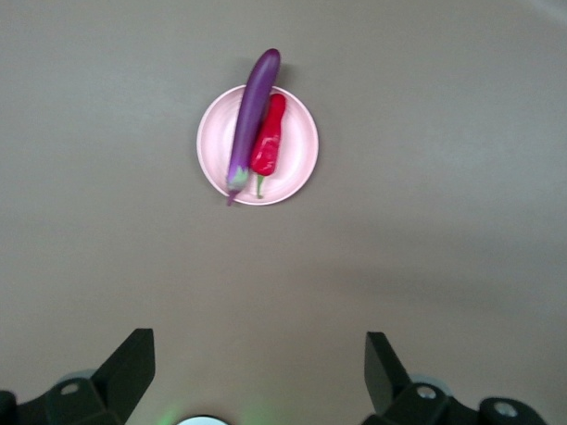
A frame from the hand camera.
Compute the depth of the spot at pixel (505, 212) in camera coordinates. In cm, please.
64.9
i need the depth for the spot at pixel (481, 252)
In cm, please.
66.0
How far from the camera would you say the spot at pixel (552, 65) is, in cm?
61.3
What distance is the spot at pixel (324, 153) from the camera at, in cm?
62.5
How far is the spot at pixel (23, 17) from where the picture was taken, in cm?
57.7
